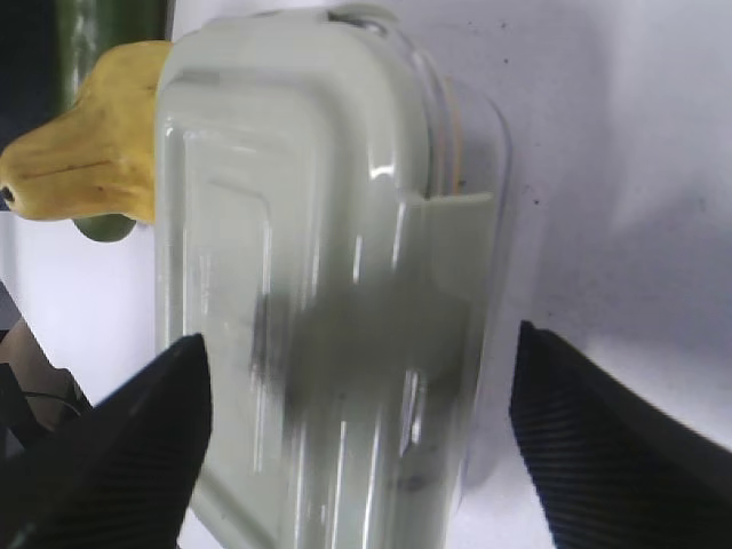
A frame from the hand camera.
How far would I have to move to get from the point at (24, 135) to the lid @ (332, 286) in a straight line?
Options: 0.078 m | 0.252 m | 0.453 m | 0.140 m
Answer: 0.140 m
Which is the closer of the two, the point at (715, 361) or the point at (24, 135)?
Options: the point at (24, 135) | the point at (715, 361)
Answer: the point at (715, 361)
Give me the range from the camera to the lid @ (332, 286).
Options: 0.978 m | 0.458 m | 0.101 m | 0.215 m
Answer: 0.101 m
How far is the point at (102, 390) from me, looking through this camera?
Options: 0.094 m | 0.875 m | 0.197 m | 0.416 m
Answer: 0.416 m
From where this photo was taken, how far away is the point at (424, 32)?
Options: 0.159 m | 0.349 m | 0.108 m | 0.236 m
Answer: 0.159 m
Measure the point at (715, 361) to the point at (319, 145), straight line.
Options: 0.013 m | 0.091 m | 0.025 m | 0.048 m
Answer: 0.091 m
